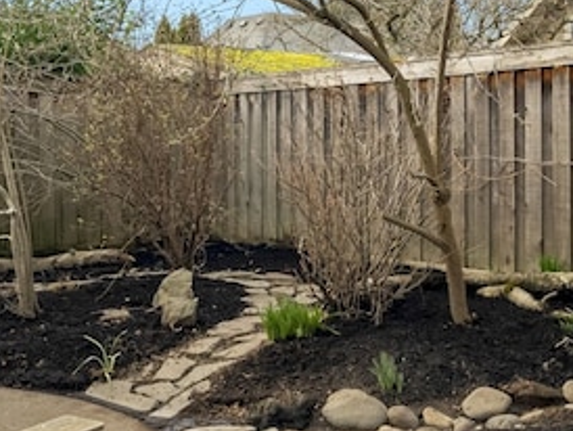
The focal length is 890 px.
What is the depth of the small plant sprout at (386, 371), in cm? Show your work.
Endpoints: (381, 351), (396, 397)
True size ≈ 20.9 cm
Size in pixels = √((396 - 381)² + (397 - 351)²) = 48 px
Depth = focal length × true size / size in pixels = 890 × 20.9 / 48 = 387.5 cm
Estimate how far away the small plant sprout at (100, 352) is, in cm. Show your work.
Endpoints: (121, 329), (109, 381)
True size ≈ 27.7 cm
Size in pixels = √((121 - 109)² + (381 - 329)²) = 53 px
Depth = focal length × true size / size in pixels = 890 × 27.7 / 53 = 465.2 cm
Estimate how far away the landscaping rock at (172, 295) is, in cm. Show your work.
Endpoints: (175, 269), (175, 329)
True size ≈ 35.3 cm
Size in pixels = 329 - 269 = 60 px
Depth = focal length × true size / size in pixels = 890 × 35.3 / 60 = 523.6 cm
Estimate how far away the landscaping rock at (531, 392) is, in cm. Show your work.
Endpoints: (505, 388), (563, 398)
True size ≈ 24.8 cm
Size in pixels = √((563 - 505)² + (398 - 388)²) = 59 px
Depth = focal length × true size / size in pixels = 890 × 24.8 / 59 = 374.1 cm
